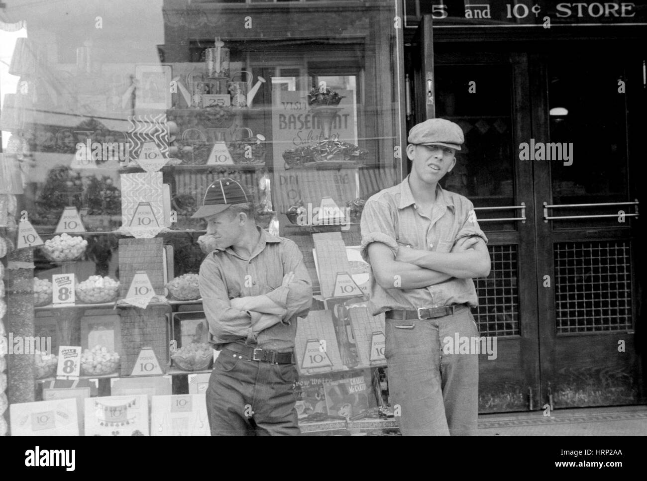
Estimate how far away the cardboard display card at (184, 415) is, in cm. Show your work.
Edges: (150, 415), (207, 415)
Actual span ~ 35.6 cm
Span in pixels = 207 - 150 = 57 px
Focal length ~ 710 px
Distance = focal length * actual span / span in pixels = 710 * 35.6 / 57 = 443.4 cm
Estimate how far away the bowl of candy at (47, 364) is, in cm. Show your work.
Edges: (42, 352), (42, 379)
Actual span ~ 16.6 cm
Span in pixels = 379 - 352 = 27 px
Distance = focal length * actual span / span in pixels = 710 * 16.6 / 27 = 436.5 cm
